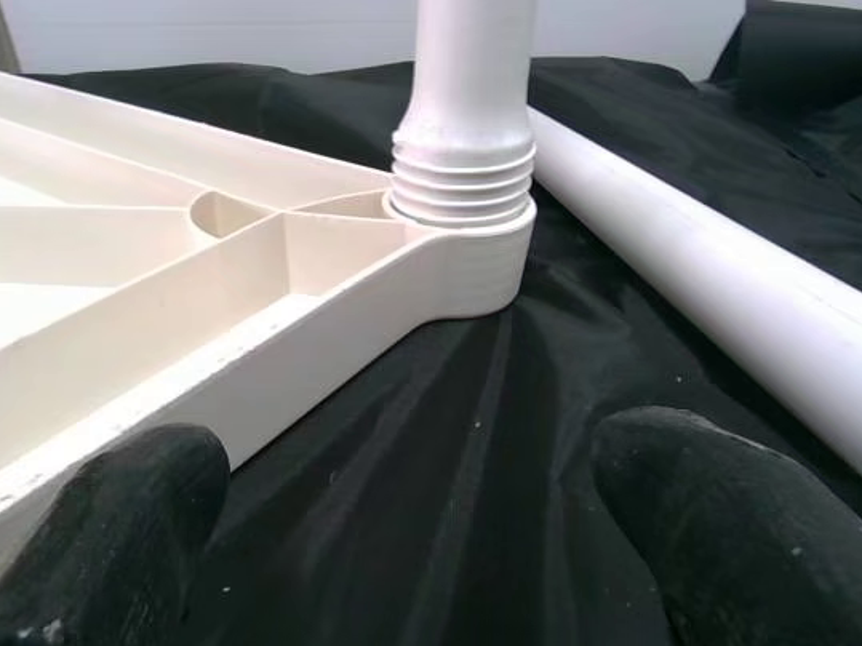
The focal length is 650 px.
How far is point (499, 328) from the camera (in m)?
0.203
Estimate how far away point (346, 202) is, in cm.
20.8
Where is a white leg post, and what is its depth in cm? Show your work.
Location: (462, 139)
Edge pixels: (407, 112), (525, 114)
Size in the image = sqrt((525 - 407)^2 + (114 - 112)^2) = 118 px
Physical size ≈ 3.3 cm
Distance from the camera = focal length * physical size / size in the image = 650 * 3.3 / 118 = 18.2 cm
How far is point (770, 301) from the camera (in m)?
0.160
